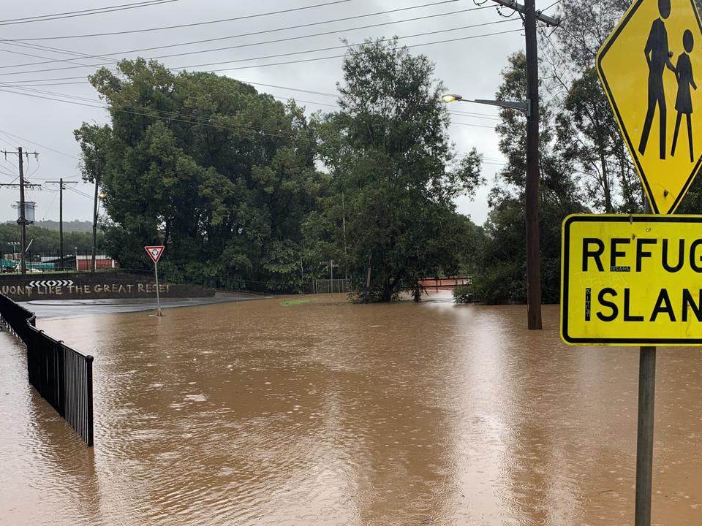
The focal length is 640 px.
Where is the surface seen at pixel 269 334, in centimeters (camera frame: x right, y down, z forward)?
(-243, 216, 1936)

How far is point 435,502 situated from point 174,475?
2519 mm

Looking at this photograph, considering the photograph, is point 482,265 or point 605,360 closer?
point 605,360

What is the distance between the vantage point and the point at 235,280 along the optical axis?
5566cm

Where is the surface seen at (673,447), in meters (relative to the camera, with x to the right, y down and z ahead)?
(3.30, 1.89, 6.42)

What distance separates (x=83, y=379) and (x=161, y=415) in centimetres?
150

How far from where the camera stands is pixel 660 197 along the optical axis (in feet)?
7.66

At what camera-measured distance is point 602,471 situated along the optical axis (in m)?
5.79

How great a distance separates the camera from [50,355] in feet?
30.3

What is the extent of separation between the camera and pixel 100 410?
9.19 meters

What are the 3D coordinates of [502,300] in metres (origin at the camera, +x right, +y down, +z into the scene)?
(7.66, 1.90, 32.02)

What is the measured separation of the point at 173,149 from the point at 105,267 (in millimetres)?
26049

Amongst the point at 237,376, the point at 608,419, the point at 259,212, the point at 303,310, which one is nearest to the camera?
the point at 608,419

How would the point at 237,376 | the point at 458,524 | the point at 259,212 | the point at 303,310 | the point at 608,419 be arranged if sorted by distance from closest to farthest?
1. the point at 458,524
2. the point at 608,419
3. the point at 237,376
4. the point at 303,310
5. the point at 259,212

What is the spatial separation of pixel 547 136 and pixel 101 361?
26755mm

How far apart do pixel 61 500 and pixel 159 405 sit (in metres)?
3.75

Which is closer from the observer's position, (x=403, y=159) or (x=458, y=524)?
(x=458, y=524)

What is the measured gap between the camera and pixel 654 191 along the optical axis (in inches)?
91.9

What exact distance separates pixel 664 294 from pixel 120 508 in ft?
15.4

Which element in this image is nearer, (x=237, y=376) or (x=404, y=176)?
(x=237, y=376)

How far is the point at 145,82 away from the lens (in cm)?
5370

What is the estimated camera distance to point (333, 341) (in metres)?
17.1

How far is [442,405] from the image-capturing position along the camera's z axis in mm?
8833
